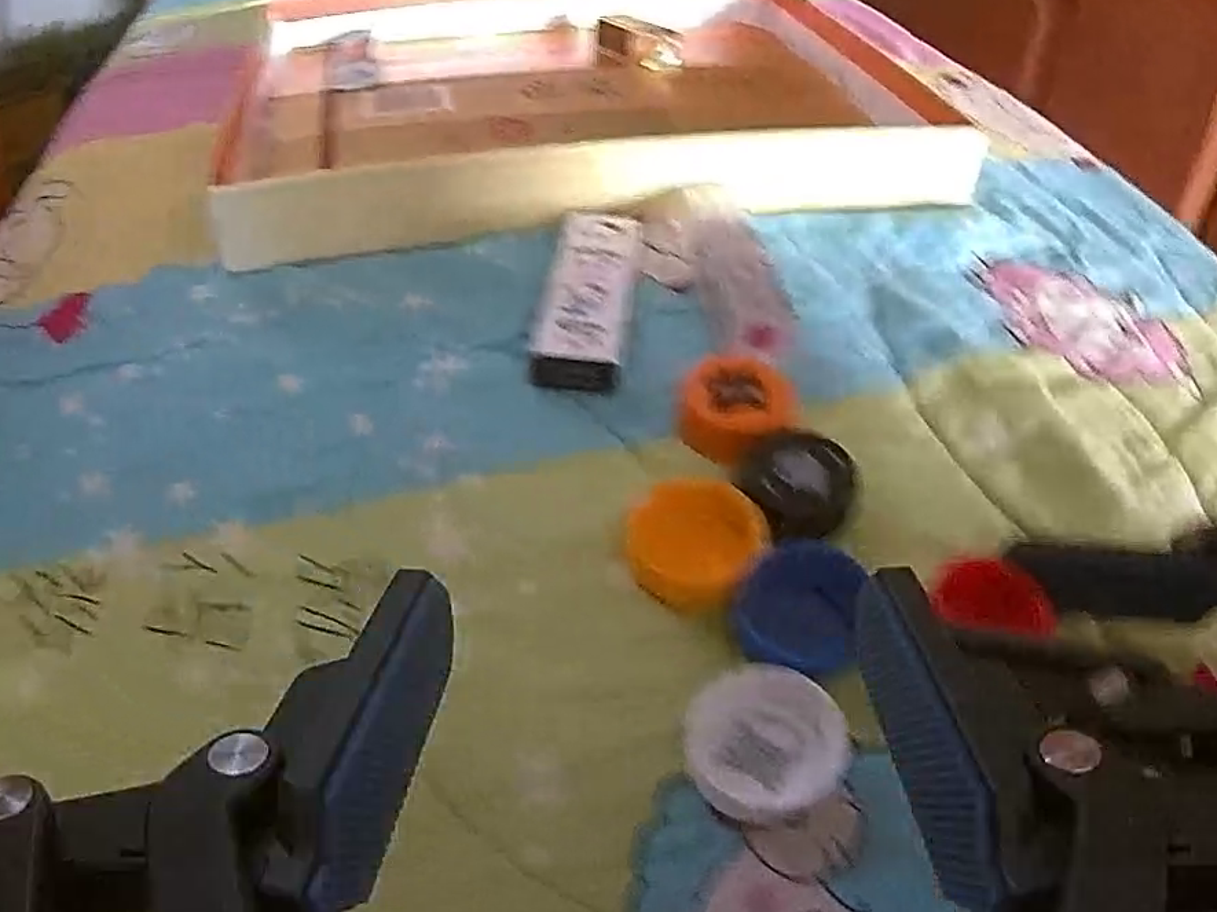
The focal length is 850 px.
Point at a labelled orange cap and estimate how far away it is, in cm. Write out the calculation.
Location: (739, 406)
Edges: (680, 436), (781, 373)
Apparent span = √((781 - 680)² + (436 - 373)²) = 119 px
Real span ≈ 3.2 cm
Depth = focal length × real span / apparent span = 850 × 3.2 / 119 = 22.9 cm
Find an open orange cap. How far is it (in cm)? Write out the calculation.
Location: (693, 541)
Edges: (637, 503), (743, 577)
Apparent span = √((743 - 637)² + (577 - 503)²) = 129 px
Real span ≈ 3.0 cm
Depth = focal length × real span / apparent span = 850 × 3.0 / 129 = 19.8 cm
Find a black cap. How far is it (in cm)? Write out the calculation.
Location: (796, 482)
Edges: (767, 436), (836, 533)
Apparent span = √((836 - 767)² + (533 - 436)²) = 119 px
Real span ≈ 3.0 cm
Depth = focal length × real span / apparent span = 850 × 3.0 / 119 = 21.4 cm
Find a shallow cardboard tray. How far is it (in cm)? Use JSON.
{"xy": [587, 191], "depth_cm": 28.8}
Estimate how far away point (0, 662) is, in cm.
14.1
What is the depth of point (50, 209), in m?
0.28
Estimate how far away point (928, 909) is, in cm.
13.1
